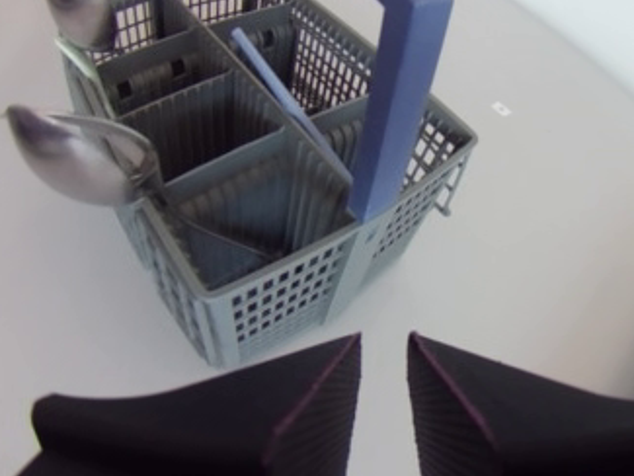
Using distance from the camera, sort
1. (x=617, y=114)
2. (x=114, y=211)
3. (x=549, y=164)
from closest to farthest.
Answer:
(x=114, y=211), (x=549, y=164), (x=617, y=114)

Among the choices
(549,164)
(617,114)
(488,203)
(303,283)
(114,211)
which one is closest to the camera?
(303,283)

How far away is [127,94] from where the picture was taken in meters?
0.235

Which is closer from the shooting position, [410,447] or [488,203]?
[410,447]

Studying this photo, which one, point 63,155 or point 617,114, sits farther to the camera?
point 617,114

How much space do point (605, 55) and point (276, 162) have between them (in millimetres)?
574

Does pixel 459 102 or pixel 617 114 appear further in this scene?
pixel 617 114

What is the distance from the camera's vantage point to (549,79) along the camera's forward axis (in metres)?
0.459

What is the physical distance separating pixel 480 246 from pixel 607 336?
127 mm

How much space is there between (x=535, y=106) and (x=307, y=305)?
364 mm

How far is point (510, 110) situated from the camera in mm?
410

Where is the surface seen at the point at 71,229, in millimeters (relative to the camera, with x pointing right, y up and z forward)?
(-175, 5, 279)

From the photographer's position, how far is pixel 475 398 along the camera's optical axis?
59mm

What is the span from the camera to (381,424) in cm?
24.0

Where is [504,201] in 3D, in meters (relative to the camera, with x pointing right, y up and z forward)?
(0.153, 0.030, 0.340)

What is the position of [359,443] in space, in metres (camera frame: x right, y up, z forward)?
(0.021, -0.117, 0.232)

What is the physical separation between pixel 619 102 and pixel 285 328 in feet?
1.745

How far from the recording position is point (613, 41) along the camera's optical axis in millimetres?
485

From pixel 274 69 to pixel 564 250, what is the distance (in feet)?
0.876

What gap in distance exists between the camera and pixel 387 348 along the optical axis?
0.870 feet

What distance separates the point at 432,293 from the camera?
288 millimetres

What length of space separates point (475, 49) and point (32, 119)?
487 millimetres

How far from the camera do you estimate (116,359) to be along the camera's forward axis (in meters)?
0.240
